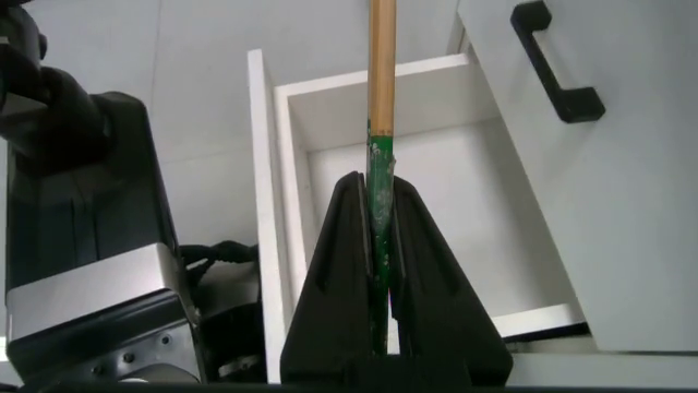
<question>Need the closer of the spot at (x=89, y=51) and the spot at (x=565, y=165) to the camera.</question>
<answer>spot at (x=565, y=165)</answer>
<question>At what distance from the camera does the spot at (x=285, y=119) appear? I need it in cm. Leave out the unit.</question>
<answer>41.8</answer>
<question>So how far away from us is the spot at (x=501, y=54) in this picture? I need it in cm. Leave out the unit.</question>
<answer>31.3</answer>
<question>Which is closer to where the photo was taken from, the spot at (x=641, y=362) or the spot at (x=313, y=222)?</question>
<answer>spot at (x=641, y=362)</answer>
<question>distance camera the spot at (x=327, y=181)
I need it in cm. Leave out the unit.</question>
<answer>53.5</answer>
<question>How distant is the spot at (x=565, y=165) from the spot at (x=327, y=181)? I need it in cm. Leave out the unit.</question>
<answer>33.8</answer>
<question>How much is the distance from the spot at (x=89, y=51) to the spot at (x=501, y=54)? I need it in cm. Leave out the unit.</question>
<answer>145.4</answer>
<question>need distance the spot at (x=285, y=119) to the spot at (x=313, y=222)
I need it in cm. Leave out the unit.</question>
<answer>14.1</answer>
